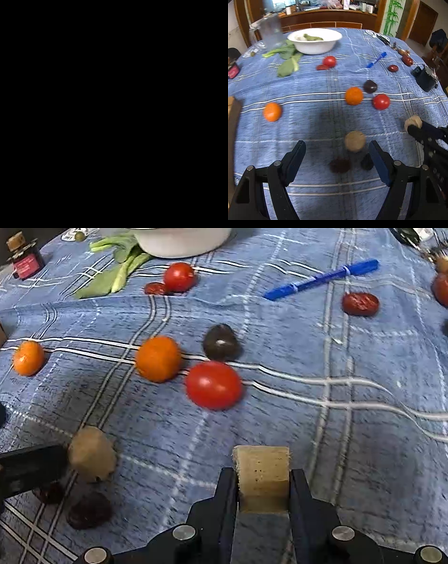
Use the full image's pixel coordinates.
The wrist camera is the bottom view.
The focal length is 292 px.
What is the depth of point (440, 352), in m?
0.188
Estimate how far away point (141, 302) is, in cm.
23.7
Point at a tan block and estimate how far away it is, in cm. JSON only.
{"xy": [262, 476], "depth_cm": 10.9}
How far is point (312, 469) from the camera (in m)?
0.148
